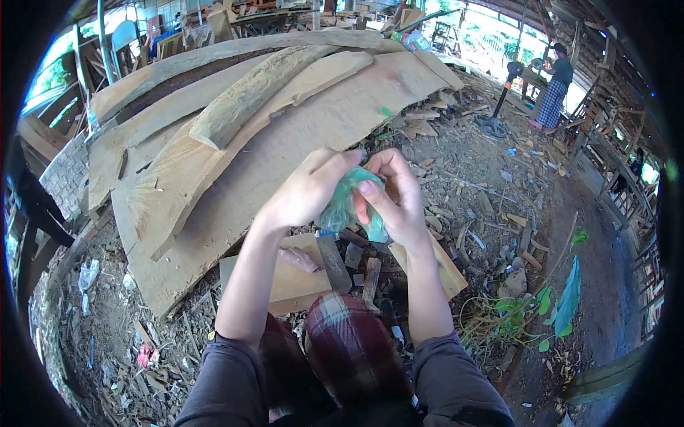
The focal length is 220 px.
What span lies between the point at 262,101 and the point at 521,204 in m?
1.693

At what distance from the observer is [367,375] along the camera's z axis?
0.955 feet

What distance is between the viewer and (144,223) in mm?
615

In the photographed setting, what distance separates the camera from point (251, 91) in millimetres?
864

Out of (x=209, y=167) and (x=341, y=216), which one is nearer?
(x=341, y=216)

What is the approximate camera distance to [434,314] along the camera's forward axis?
0.973 ft

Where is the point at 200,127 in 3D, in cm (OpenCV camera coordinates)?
(-59.7, -39.0, 74.4)

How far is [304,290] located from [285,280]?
0.207ft

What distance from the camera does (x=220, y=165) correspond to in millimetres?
783

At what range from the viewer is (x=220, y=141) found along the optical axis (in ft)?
2.517

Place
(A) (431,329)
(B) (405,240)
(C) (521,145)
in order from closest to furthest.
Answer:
(B) (405,240), (A) (431,329), (C) (521,145)

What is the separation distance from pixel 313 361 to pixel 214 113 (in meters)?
0.988

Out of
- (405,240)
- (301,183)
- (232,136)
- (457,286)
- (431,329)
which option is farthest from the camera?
(232,136)

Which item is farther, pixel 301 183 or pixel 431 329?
pixel 431 329

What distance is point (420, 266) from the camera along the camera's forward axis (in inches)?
10.56

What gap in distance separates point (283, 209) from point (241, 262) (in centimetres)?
8.5

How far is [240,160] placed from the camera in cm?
83.7

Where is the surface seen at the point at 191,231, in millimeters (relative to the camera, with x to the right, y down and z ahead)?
(-602, 52, 738)

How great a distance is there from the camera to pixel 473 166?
51.66 inches

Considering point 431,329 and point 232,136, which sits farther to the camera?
point 232,136

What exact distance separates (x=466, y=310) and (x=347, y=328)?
693 mm

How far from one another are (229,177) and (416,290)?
817 millimetres

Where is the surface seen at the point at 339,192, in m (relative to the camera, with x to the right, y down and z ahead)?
(0.000, -0.028, 0.239)
